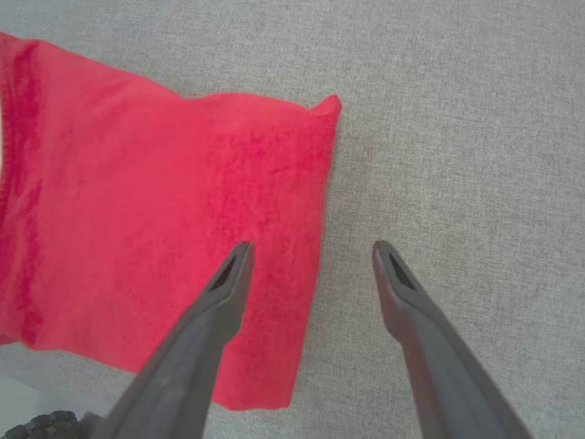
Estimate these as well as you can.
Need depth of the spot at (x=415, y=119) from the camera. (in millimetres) About 166 mm
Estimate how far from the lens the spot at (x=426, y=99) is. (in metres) About 0.167 m
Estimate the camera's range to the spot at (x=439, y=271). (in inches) About 6.0 in
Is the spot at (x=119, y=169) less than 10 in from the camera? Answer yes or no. Yes
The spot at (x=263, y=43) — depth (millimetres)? About 194 mm
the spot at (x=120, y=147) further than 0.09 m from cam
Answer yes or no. Yes
